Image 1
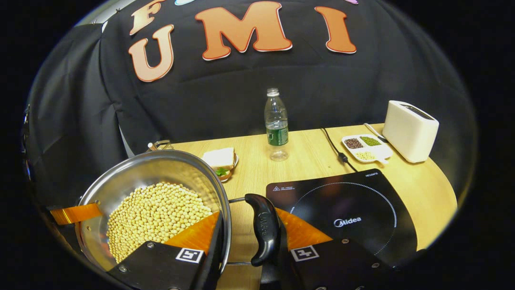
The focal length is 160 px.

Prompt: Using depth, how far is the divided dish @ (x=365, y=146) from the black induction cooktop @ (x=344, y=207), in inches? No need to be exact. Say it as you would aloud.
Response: Twelve inches

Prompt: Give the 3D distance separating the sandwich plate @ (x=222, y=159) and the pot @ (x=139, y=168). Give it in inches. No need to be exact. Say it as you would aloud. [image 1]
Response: Ten inches

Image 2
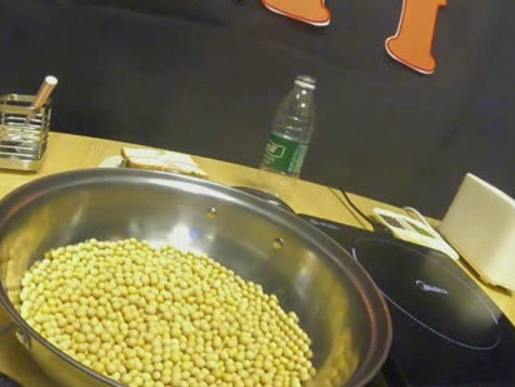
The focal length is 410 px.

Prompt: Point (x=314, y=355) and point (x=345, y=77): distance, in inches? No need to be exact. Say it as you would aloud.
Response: Twenty-nine inches

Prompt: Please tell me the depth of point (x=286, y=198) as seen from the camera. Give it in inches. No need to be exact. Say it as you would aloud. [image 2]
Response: Twenty-six inches

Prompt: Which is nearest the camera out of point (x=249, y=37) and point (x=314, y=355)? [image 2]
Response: Point (x=314, y=355)

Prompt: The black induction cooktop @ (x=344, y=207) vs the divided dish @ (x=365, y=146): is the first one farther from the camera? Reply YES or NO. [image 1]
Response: NO

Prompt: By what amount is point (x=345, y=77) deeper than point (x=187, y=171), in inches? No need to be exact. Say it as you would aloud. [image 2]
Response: Thirteen inches

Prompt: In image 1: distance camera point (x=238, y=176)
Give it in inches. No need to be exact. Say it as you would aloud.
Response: Seventeen inches

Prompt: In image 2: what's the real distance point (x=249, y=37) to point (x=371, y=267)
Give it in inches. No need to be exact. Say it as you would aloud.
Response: Twenty-three inches

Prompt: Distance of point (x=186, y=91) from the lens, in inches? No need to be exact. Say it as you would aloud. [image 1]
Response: Twenty-three inches

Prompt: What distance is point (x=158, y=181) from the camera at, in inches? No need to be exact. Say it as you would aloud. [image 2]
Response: Fourteen inches

